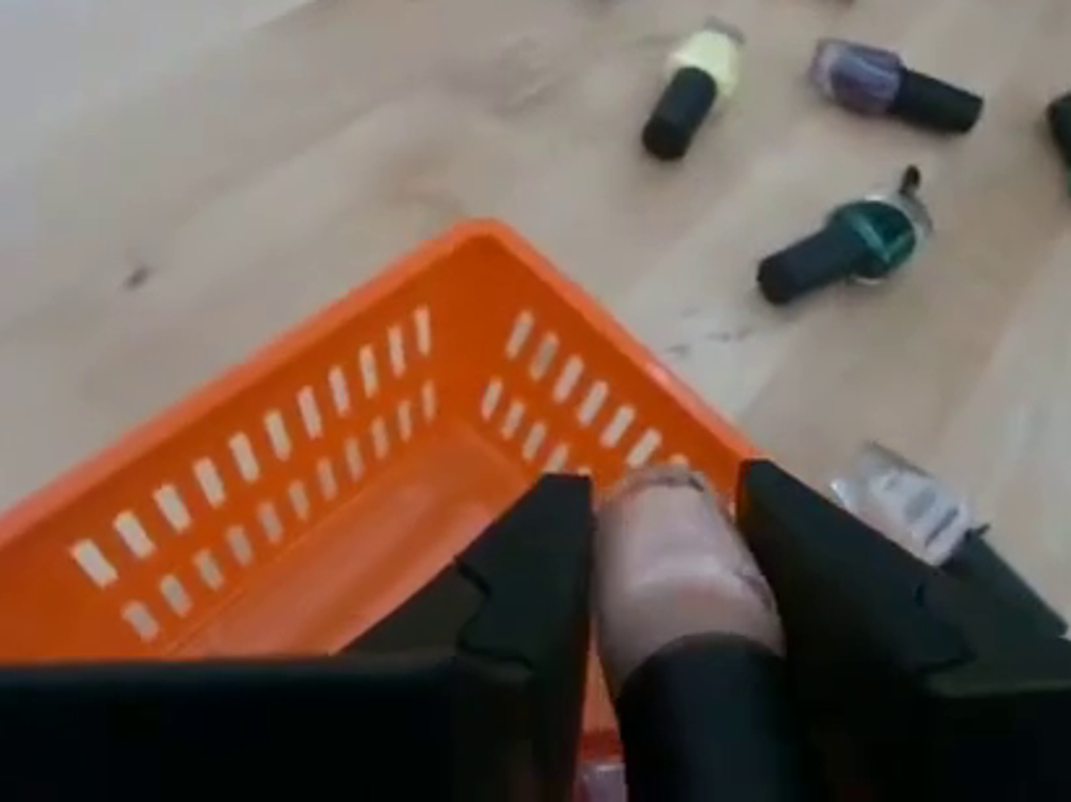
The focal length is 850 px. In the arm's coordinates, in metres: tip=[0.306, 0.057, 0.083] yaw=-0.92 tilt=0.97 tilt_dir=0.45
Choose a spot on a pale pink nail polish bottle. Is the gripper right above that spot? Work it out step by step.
Pale pink nail polish bottle: at (663, 566)
Where the gripper would land: (663, 489)
Gap right in the picture ~ -0.007 m
Gap up in the picture ~ -0.017 m
Picture right, in the arm's axes = (cos(yaw), sin(yaw)) = (cos(-0.92), sin(-0.92)) = (0.606, -0.796)
Picture up, in the arm's axes = (-sin(yaw), cos(yaw)) = (0.796, 0.606)
Move = gap right * picture right + gap up * picture up = -0.007 * (0.606, -0.796) + (-0.017) * (0.796, 0.606) = (-0.018, -0.005) m
Target = tip + move = (0.306, 0.057) + (-0.018, -0.005) = (0.288, 0.052) m
Distance to move = sqrt((-0.018)**2 + (-0.005)**2) = 0.019 m
Lined up (within 0.02 m)? 0.019 < 0.02, so yes
